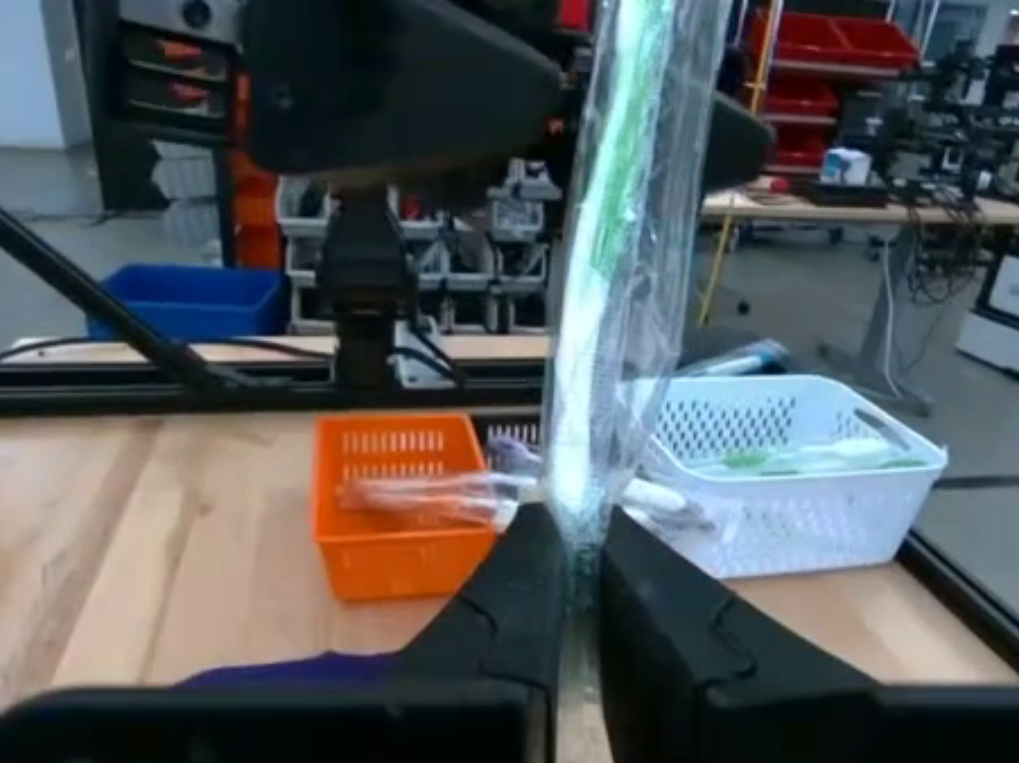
which direction does the white basket at <803, 522> need to be dragged to reach the orange basket at <396, 554>, right or left? -> Left.
Is the white basket at <803, 522> more than 9 cm wide? Reply YES or NO. -> YES.
